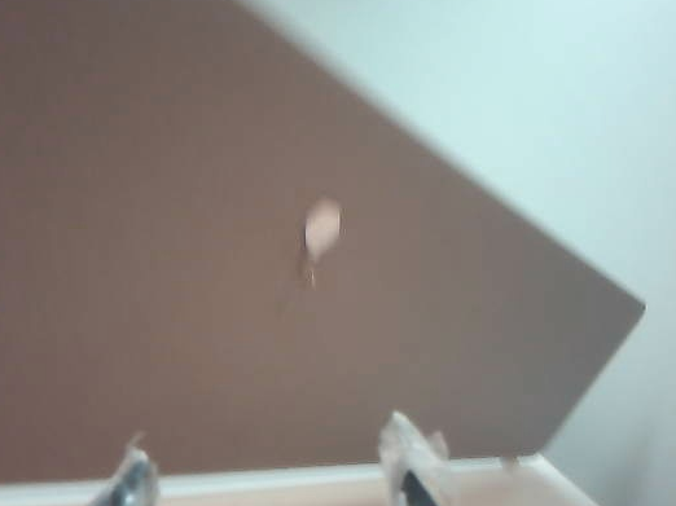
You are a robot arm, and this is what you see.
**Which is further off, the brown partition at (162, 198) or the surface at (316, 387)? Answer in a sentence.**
Given the brown partition at (162, 198) and the surface at (316, 387), the farther one from the lens is the surface at (316, 387).

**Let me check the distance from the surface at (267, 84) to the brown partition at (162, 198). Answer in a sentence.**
The segment joining the surface at (267, 84) and the brown partition at (162, 198) has a length of 8.8 cm.

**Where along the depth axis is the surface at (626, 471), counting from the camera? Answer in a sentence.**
The distance between the lens and the surface at (626, 471) is 124.1 cm.

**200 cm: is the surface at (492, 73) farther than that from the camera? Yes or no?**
No

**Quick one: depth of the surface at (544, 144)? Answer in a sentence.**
The distance between the lens and the surface at (544, 144) is 130.0 cm.

